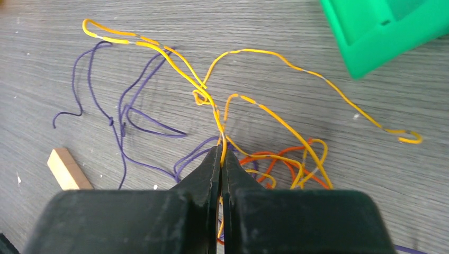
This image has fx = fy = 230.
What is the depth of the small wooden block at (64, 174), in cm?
25.7
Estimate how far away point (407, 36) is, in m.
0.083
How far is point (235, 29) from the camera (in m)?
0.177
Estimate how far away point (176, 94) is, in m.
0.203
